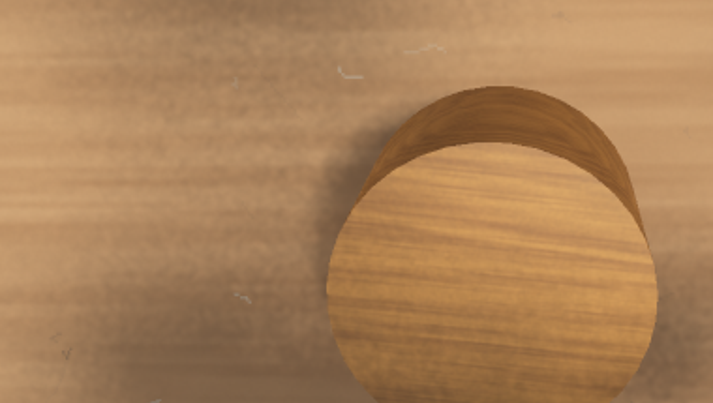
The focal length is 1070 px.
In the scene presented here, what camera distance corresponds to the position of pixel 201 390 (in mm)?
229

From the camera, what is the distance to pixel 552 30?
0.194m

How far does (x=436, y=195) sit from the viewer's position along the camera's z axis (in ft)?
0.541

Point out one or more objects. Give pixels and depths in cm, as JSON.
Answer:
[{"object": "cylinder", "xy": [494, 270], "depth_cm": 16.7}]

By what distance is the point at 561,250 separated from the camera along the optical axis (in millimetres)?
164

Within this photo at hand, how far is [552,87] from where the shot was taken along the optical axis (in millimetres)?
197

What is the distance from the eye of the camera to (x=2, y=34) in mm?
211

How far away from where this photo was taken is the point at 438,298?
170 mm

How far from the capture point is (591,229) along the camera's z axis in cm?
16.3
